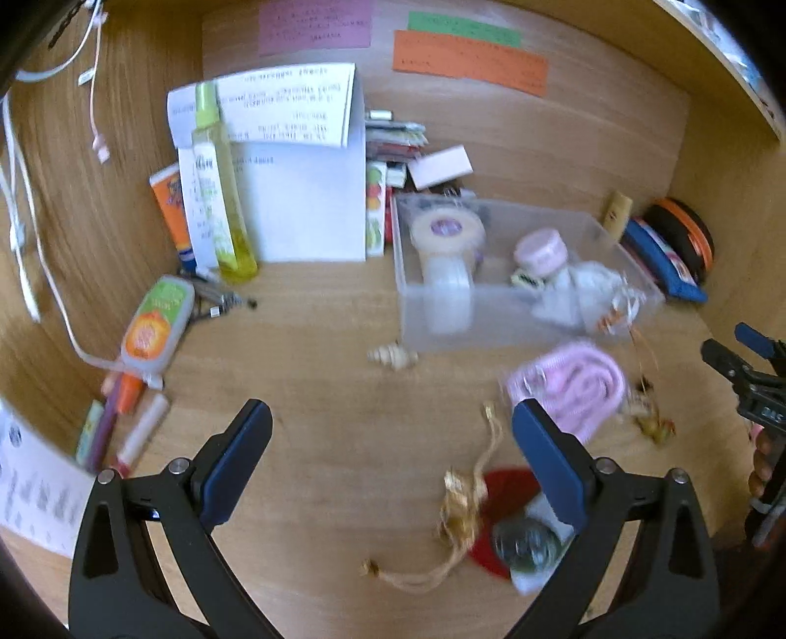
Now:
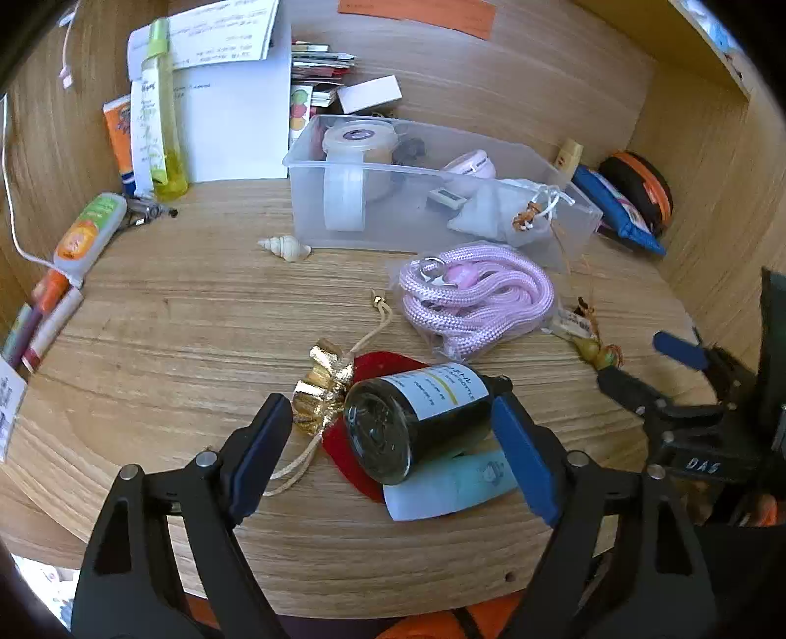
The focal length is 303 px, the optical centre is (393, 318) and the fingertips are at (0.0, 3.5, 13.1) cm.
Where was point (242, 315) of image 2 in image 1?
[367, 435]
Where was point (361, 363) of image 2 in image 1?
[491, 482]
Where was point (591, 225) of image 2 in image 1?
[655, 310]
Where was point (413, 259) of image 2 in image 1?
[514, 366]
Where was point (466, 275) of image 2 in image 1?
[560, 379]
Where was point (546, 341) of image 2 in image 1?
[617, 425]
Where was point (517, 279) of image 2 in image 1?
[597, 373]
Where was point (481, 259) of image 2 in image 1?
[569, 360]
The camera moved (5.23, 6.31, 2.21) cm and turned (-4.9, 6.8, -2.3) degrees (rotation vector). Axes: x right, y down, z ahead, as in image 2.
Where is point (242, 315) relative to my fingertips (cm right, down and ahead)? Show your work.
In image 1: (367, 435)
Lens distortion: too large to triangulate
Depth ≈ 17.4 cm
Right of the camera ≈ -9.5 cm
Down from the camera ≈ -0.2 cm
Offset = (right, down, depth) − fingertips = (-9.5, -0.2, 17.4) − (0.0, 3.5, 13.1) = (-9.5, -3.7, 4.3) cm
Would closing now pinch that exact spot? no
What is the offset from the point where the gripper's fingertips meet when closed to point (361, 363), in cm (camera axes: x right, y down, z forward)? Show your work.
In image 1: (491, 482)
Lens distortion: too large to triangulate
Depth ≈ 14.0 cm
Right of the camera = (x − centre x) × depth ÷ focal length = (361 − 393) × 14.0 ÷ 303 = -1.5 cm
Down from the camera = (y − centre y) × depth ÷ focal length = (363 − 318) × 14.0 ÷ 303 = 2.1 cm
Offset = (right, down, depth) − fingertips = (-1.5, 2.1, 14.0) − (0.0, 3.5, 13.1) = (-1.5, -1.4, 0.9) cm
Would closing now pinch that exact spot? maybe
